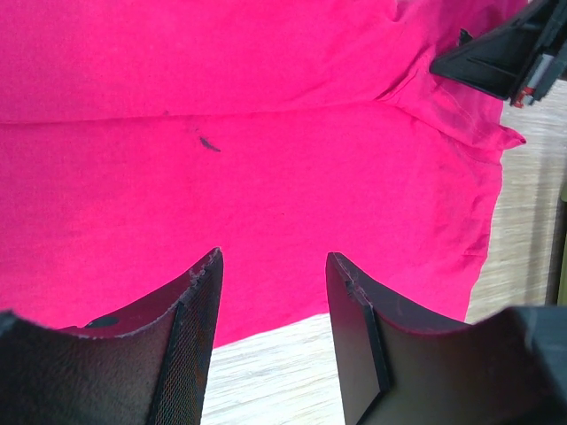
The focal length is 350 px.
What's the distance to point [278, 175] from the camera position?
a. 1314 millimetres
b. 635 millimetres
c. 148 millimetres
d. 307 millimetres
d

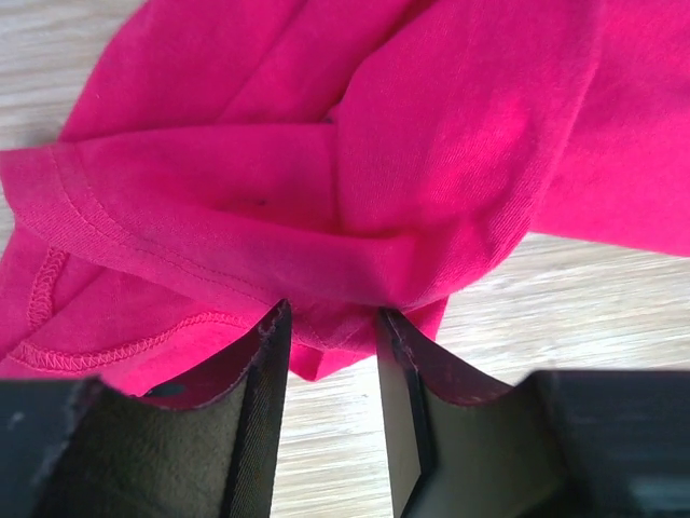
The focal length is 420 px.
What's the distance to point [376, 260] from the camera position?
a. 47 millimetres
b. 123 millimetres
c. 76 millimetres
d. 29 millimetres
b

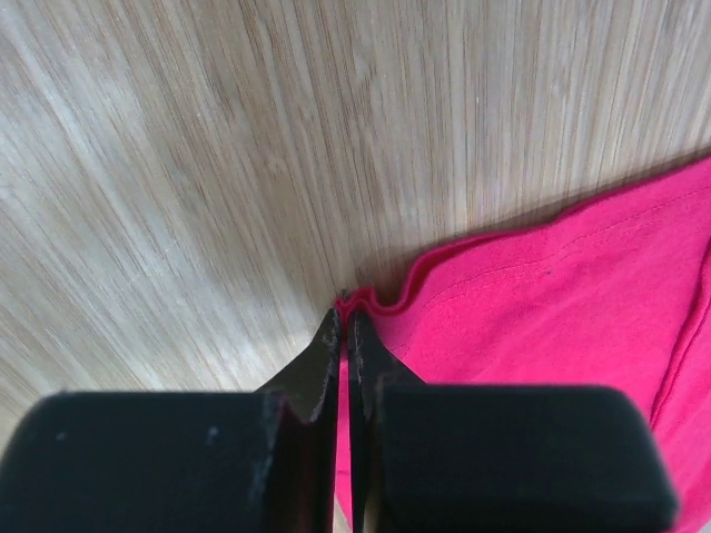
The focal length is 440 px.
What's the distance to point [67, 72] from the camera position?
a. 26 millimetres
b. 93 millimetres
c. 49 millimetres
b

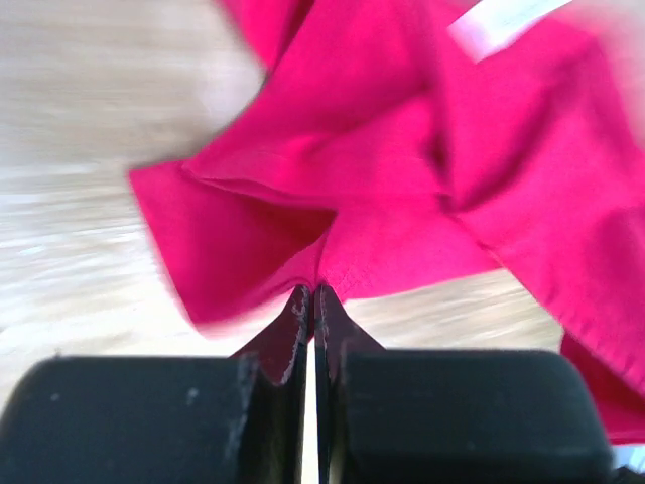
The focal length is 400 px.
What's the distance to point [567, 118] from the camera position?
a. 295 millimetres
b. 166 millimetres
a

